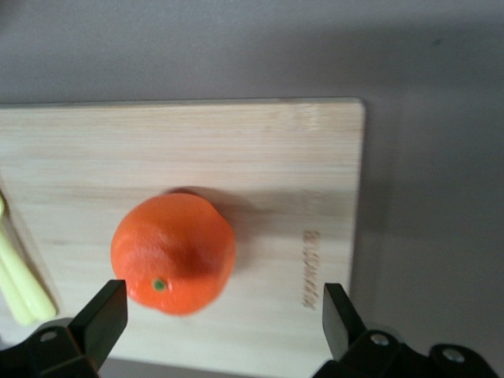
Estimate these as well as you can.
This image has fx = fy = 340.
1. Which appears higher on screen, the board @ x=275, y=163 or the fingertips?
the board @ x=275, y=163
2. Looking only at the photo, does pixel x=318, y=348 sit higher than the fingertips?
no
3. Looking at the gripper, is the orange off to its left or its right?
left
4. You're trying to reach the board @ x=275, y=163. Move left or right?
right
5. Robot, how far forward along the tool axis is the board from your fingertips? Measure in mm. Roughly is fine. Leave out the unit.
48
